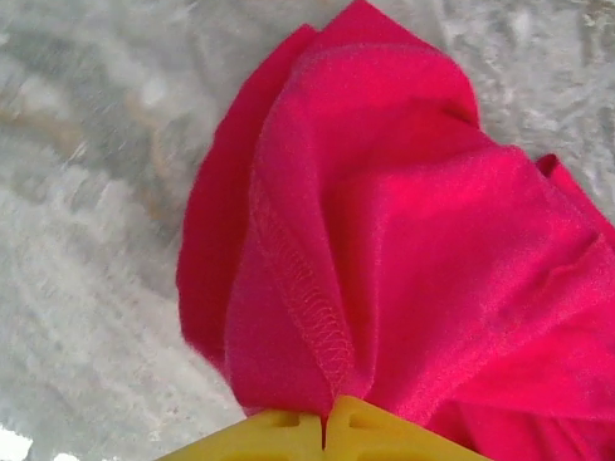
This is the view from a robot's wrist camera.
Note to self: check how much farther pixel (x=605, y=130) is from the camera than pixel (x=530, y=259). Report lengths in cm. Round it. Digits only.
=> 5
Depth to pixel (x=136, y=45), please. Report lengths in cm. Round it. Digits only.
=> 25
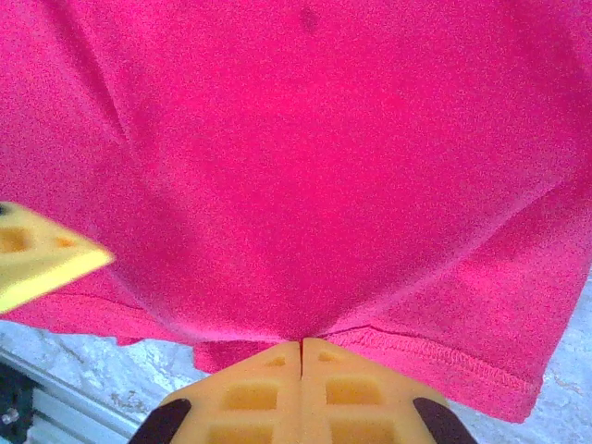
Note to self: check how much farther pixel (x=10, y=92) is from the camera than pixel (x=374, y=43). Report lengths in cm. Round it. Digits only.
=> 7
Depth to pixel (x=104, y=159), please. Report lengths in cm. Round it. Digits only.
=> 22
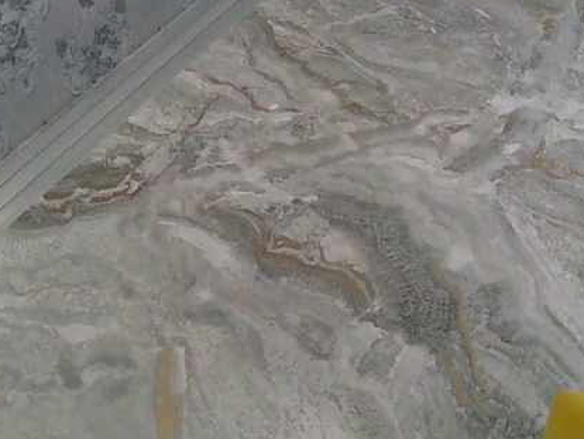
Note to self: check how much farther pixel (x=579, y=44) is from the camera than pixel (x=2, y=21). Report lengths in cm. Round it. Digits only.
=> 6
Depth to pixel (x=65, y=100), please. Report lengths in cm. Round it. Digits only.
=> 35
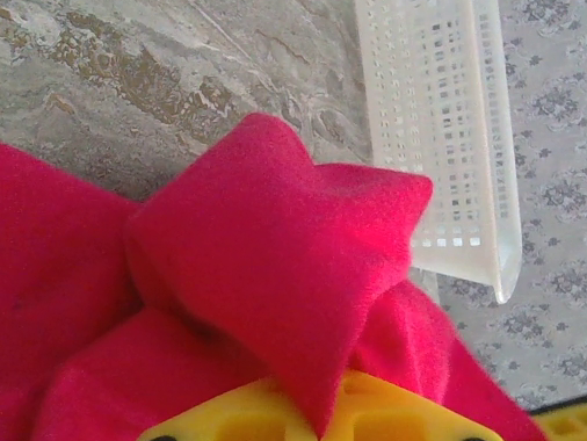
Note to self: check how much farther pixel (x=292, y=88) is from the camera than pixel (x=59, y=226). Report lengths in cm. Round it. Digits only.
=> 16
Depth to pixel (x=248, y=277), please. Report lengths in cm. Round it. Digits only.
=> 9
